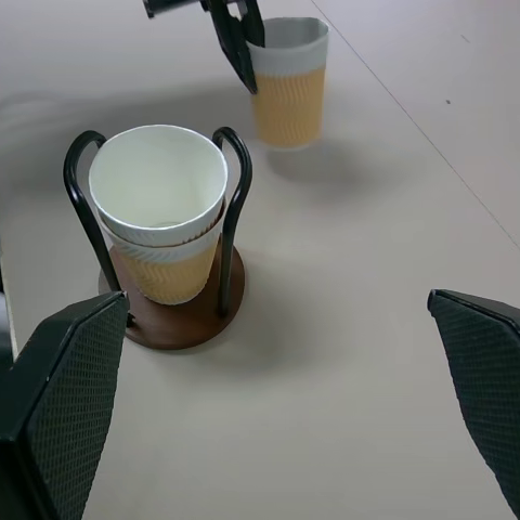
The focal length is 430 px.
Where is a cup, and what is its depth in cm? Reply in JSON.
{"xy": [288, 65], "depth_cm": 30.6}
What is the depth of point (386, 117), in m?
0.43
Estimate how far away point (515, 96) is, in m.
0.47
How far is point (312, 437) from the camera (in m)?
0.27
